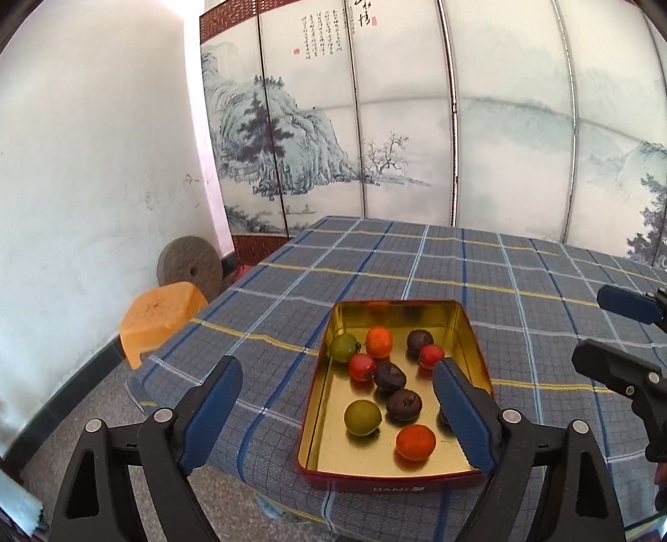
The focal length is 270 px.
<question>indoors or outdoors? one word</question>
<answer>Indoors</answer>
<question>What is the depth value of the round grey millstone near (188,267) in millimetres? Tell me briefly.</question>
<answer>Somewhere near 1513 mm.</answer>
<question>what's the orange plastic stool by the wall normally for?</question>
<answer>sitting on</answer>
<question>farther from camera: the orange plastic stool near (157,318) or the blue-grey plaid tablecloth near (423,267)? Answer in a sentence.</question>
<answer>It's the orange plastic stool.</answer>
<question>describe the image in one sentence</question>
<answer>A robot gripper is in front of a gold-lined red tray of small red, orange, green and dark round items on a plaid-covered table, with a painted landscape screen behind.</answer>
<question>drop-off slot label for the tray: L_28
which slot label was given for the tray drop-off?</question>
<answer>The tray's drop-off slot is L_28.</answer>
